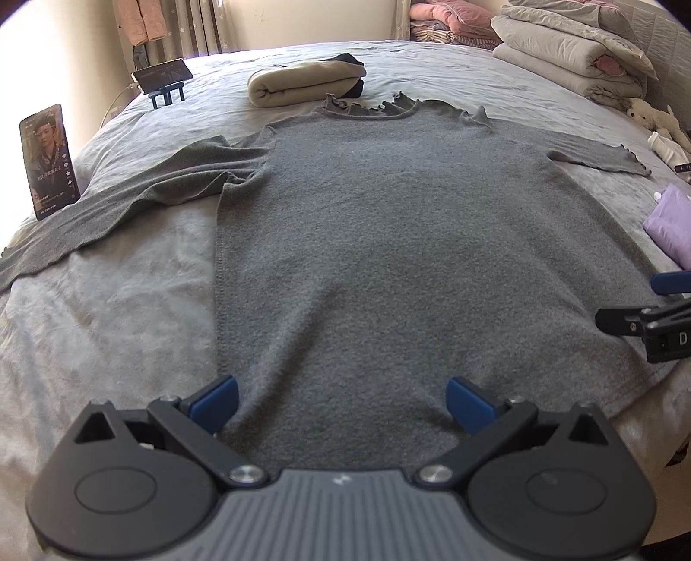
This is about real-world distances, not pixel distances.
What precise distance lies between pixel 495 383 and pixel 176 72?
878 millimetres

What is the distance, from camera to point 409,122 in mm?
362

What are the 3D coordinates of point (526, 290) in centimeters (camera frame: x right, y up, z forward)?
(11.6, 0.9, 17.8)

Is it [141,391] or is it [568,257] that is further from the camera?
[568,257]

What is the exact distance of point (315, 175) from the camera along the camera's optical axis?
0.901ft

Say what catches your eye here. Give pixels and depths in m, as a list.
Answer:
- bed (108, 311): 0.182 m
- grey sweater (389, 242): 0.211 m

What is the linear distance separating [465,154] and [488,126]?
4.26 inches

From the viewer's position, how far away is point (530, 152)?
0.294 metres

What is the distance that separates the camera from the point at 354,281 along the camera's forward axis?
0.623ft

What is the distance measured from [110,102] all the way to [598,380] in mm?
2428

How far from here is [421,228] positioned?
0.219m

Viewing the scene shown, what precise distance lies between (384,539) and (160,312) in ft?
0.612

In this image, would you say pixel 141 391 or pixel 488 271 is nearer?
pixel 141 391

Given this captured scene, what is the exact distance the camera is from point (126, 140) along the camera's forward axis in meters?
0.403

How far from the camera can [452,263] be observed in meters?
0.196

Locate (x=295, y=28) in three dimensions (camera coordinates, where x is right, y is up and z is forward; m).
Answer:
(-0.327, 2.002, 1.688)

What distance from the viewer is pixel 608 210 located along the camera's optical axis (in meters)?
0.244

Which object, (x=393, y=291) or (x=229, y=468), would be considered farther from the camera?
(x=393, y=291)
